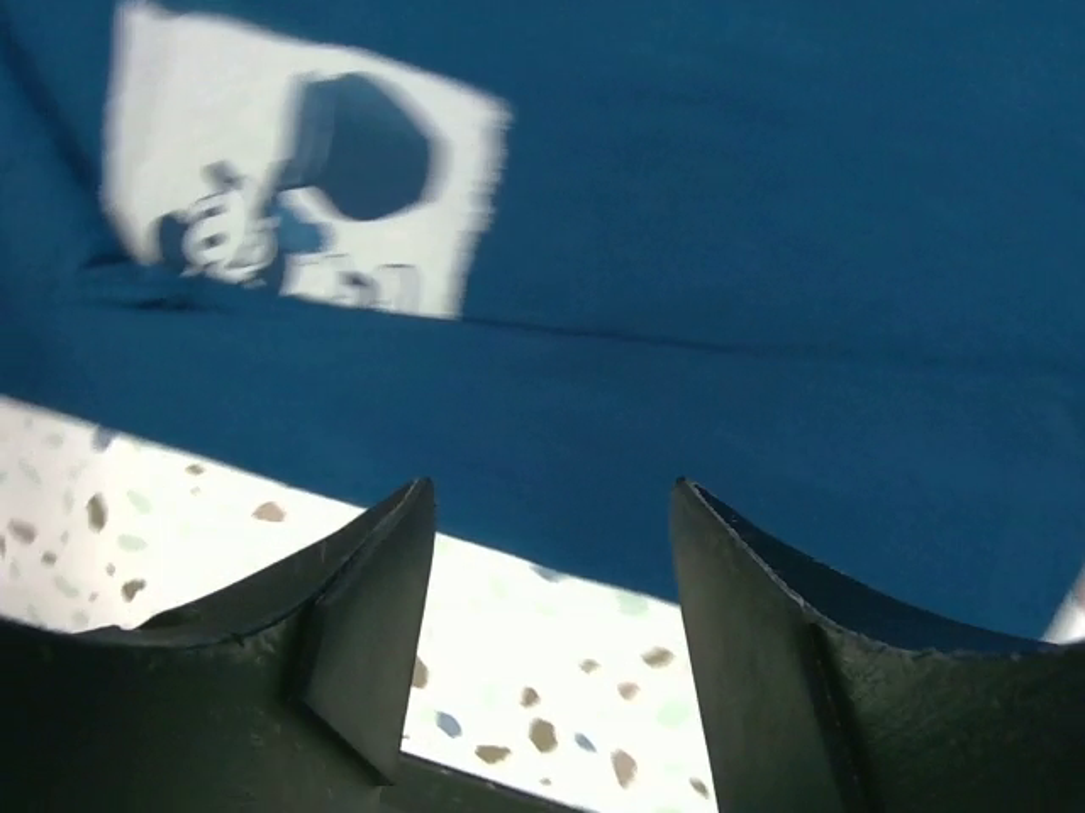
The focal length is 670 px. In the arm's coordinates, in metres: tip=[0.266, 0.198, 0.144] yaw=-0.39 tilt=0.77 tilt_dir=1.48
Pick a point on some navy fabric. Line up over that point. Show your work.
Navy fabric: pixel (777, 275)
Spot straight below the gripper: (640, 414)
Gap right in the image ≈ 0.052 m
Gap up in the image ≈ 0.056 m
Image right, in the arm's axes = (cos(yaw), sin(yaw)) = (cos(-0.39), sin(-0.39)) = (0.925, -0.380)
Image up, in the arm's axes = (-sin(yaw), cos(yaw)) = (0.380, 0.925)
Move = gap right × image right + gap up × image up = 0.052 × (0.925, -0.380) + 0.056 × (0.380, 0.925) = (0.069, 0.032) m
Goal = tip + move = (0.266, 0.198) + (0.069, 0.032) = (0.335, 0.230) m
Length of the move = √(0.069² + 0.032²) = 0.076 m
Lined up before moving (within 0.02 m)? 0.076 ≥ 0.02, so no
